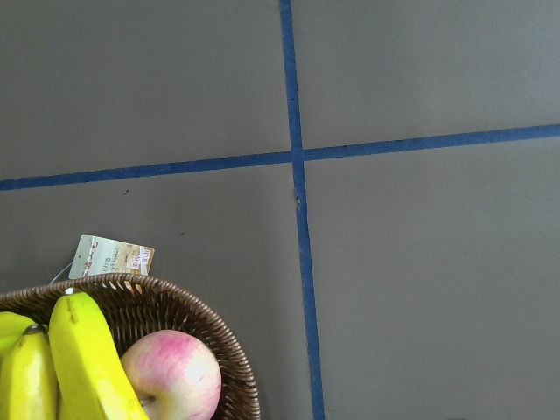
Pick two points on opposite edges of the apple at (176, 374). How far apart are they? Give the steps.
Real span ≈ 6.7 cm
Opposite edges: (127, 374), (220, 374)
Span in pixels = 220 - 127 = 93 px
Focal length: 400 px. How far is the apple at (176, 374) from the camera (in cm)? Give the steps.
Depth = focal length × real span / span in pixels = 400 × 6.7 / 93 = 28.8 cm
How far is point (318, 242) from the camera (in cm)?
35.5
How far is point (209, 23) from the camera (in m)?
0.36
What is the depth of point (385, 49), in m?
0.35
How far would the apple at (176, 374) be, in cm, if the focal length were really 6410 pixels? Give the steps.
Depth = focal length × real span / span in pixels = 6410 × 6.7 / 93 = 461.8 cm
